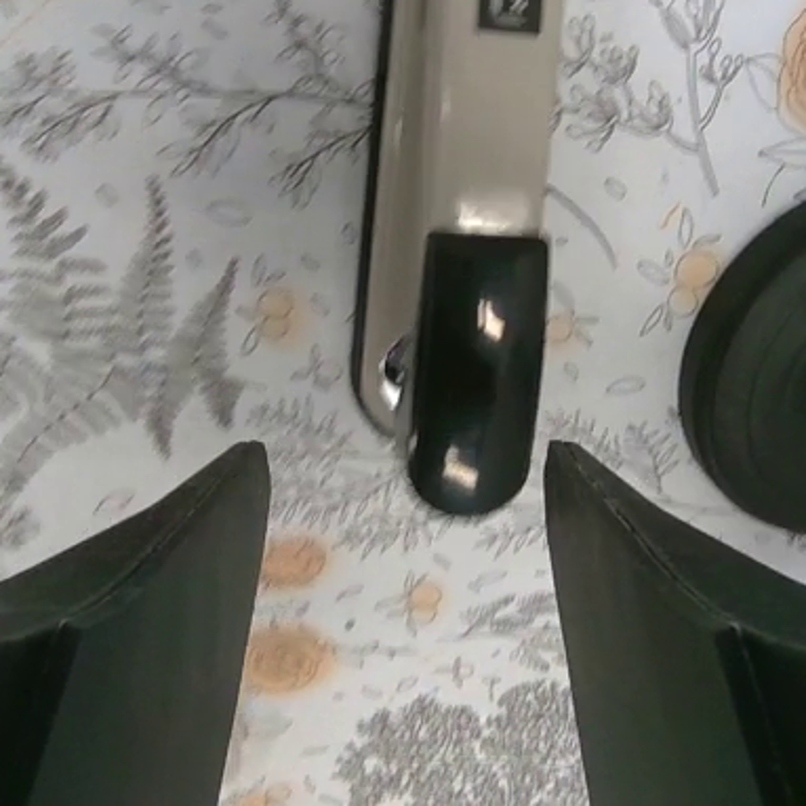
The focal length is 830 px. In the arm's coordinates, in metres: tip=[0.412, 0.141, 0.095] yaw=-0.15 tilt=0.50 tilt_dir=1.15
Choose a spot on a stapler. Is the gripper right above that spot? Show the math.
Stapler: pixel (451, 289)
Spot straight below the gripper: (370, 325)
Error right in the picture ≈ 0.013 m
Error up in the picture ≈ 0.023 m
Picture right, in the arm's axes = (cos(yaw), sin(yaw)) = (cos(-0.15), sin(-0.15)) = (0.989, -0.149)
Picture up, in the arm's axes = (-sin(yaw), cos(yaw)) = (0.149, 0.989)
Move = error right · picture right + error up · picture up = 0.013 · (0.989, -0.149) + 0.023 · (0.149, 0.989) = (0.016, 0.021) m
New position = tip + move = (0.412, 0.141) + (0.016, 0.021) = (0.428, 0.162) m
Distance to move = √(0.016² + 0.021²) = 0.026 m
Lined up (within 0.02 m)? 0.026 ≥ 0.02, so no
